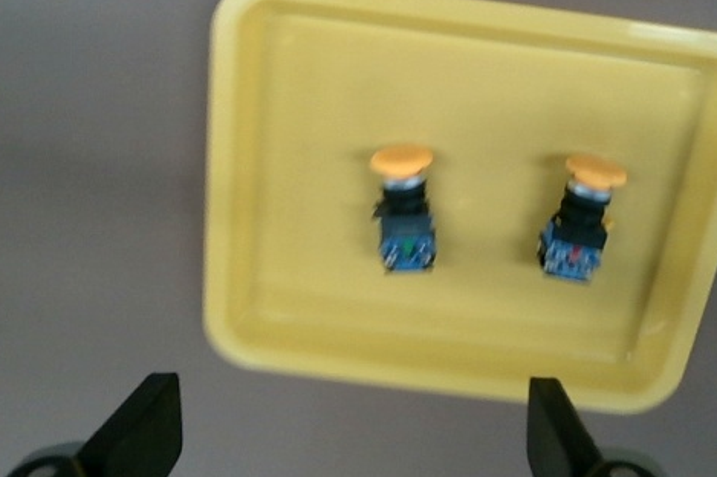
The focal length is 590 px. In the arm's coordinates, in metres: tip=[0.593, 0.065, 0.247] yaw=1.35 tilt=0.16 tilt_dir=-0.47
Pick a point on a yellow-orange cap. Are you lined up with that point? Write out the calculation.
Yellow-orange cap: pixel (398, 162)
Spot straight below the gripper: (392, 182)
Gap right in the picture: about 0.003 m
Gap up in the picture: about 0.013 m
Picture right, in the arm's axes = (cos(yaw), sin(yaw)) = (cos(1.35), sin(1.35)) = (0.219, 0.976)
Picture up, in the arm's axes = (-sin(yaw), cos(yaw)) = (-0.976, 0.219)
Move = gap right * picture right + gap up * picture up = 0.003 * (0.219, 0.976) + 0.013 * (-0.976, 0.219) = (-0.012, 0.006) m
New position = tip + move = (0.593, 0.065) + (-0.012, 0.006) = (0.581, 0.071) m
Length of the move = sqrt((-0.012)^2 + 0.006^2) = 0.013 m
Lined up (within 0.02 m)? 0.013 < 0.02, so yes
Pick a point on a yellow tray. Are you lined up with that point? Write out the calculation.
Yellow tray: pixel (332, 71)
Spot straight below the gripper: (392, 182)
Gap right in the picture: about -0.039 m
Gap up in the picture: about 0.066 m
Picture right, in the arm's axes = (cos(yaw), sin(yaw)) = (cos(1.35), sin(1.35)) = (0.219, 0.976)
Picture up, in the arm's axes = (-sin(yaw), cos(yaw)) = (-0.976, 0.219)
Move = gap right * picture right + gap up * picture up = -0.039 * (0.219, 0.976) + 0.066 * (-0.976, 0.219) = (-0.073, -0.024) m
New position = tip + move = (0.593, 0.065) + (-0.073, -0.024) = (0.520, 0.041) m
Length of the move = sqrt((-0.073)^2 + (-0.024)^2) = 0.077 m
Lined up (within 0.02 m)? 0.077 >= 0.02, so no
